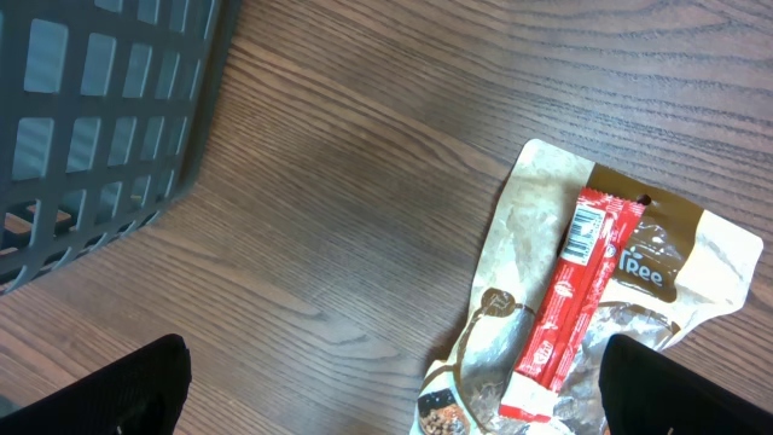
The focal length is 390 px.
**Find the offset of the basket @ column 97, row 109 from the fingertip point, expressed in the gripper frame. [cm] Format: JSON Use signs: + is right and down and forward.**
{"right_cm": -12.8, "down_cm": -4.0, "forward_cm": 10.5}

